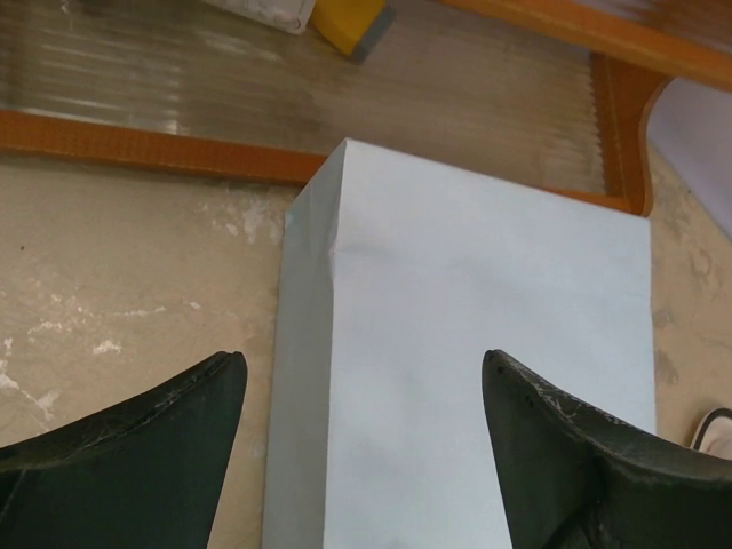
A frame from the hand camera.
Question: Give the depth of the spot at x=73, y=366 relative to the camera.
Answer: 11 inches

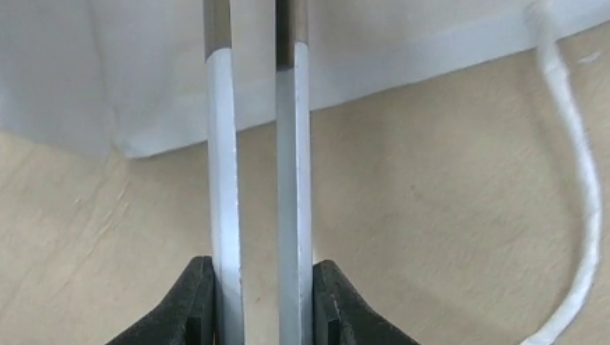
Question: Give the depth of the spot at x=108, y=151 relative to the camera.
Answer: 8 inches

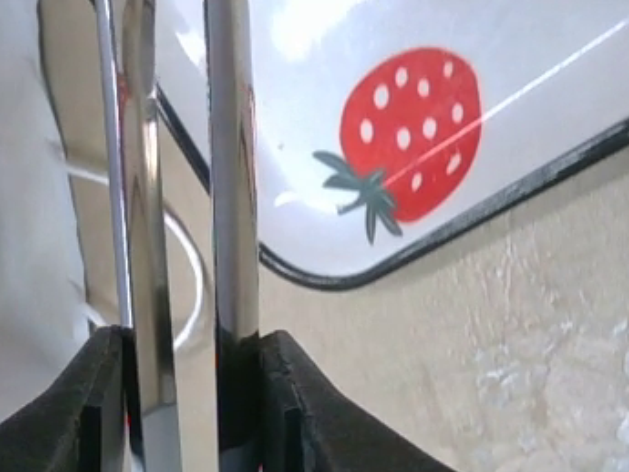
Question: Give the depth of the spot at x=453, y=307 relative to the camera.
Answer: 10 inches

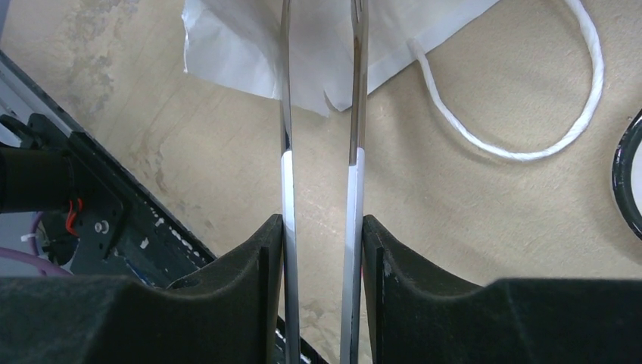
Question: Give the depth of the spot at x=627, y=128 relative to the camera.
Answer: 6 inches

